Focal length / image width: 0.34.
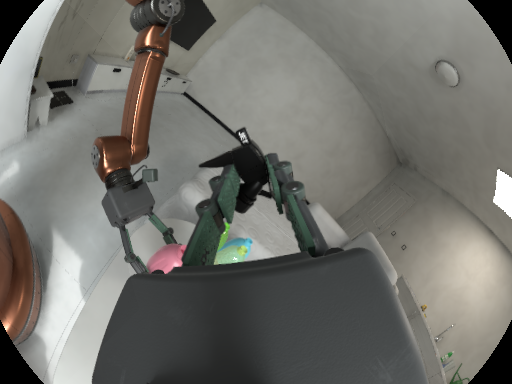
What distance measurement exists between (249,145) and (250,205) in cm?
6.7

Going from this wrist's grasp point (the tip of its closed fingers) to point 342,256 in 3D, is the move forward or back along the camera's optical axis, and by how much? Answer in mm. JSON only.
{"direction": "back", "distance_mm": 128}

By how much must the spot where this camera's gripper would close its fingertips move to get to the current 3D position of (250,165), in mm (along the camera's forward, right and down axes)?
(5, -2, -12)

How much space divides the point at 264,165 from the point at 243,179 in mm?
27

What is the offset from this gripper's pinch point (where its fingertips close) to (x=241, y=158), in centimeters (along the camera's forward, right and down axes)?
(0.1, -1.1, -1.8)

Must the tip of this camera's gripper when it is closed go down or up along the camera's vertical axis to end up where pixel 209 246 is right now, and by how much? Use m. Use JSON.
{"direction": "down", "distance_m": 0.049}

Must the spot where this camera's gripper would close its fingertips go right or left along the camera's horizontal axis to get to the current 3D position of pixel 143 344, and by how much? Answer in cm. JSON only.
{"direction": "left", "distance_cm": 2.7}

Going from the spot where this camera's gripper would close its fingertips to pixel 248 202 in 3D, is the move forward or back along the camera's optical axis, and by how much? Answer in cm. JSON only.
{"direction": "forward", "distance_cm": 2.1}

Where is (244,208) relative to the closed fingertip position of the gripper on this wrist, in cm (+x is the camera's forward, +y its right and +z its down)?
(2.1, -0.9, 3.4)

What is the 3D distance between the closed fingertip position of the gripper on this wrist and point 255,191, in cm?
2.2

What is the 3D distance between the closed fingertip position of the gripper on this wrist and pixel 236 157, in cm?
2.5

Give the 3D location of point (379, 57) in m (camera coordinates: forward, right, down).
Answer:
(1.380, 1.661, -1.808)

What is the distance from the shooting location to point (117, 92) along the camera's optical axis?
4.259ft

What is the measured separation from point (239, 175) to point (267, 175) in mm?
29

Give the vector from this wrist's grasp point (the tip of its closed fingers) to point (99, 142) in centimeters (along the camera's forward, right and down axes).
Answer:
(5.1, -29.1, -7.8)

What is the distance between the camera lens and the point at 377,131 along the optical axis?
3014 mm

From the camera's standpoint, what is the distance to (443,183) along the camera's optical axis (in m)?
1.803

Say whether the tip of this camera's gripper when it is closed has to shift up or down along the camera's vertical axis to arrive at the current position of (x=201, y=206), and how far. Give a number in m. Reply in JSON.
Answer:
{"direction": "down", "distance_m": 0.025}

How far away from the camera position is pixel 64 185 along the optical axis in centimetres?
49.4

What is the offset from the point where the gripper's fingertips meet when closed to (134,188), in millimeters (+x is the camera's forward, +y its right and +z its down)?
(95, -221, 9)
